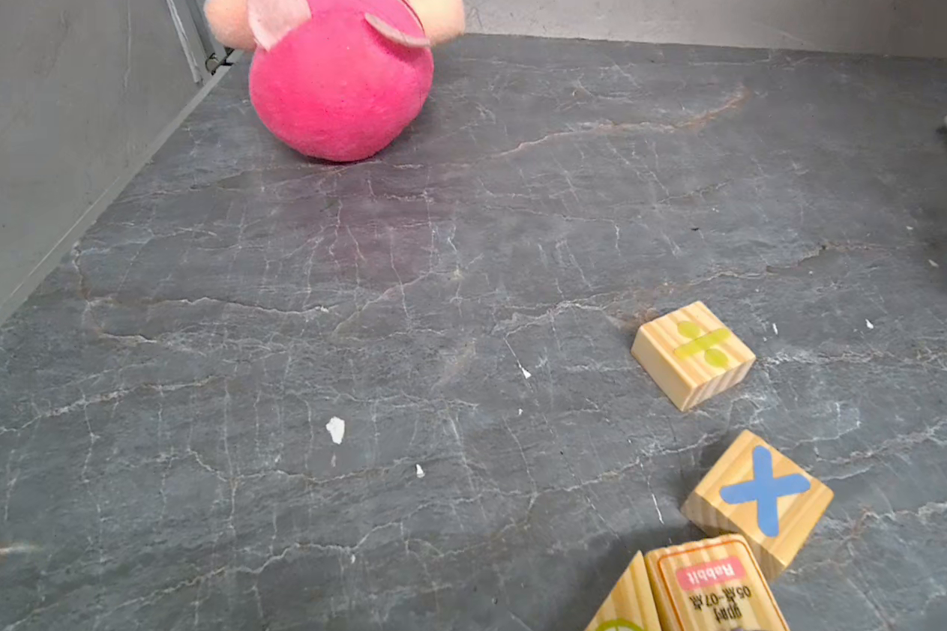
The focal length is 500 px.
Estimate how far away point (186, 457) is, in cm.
17.0
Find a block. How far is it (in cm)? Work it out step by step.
Pixel: (688, 350)
Opposite edges: (662, 316), (723, 391)
Apparent size = sqrt((723 - 662)**2 + (391 - 316)**2) = 97 px
True size ~ 3.3 cm
Depth = focal length * true size / apparent size = 500 * 3.3 / 97 = 17.0 cm
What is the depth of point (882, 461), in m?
0.17
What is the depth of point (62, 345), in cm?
20.0
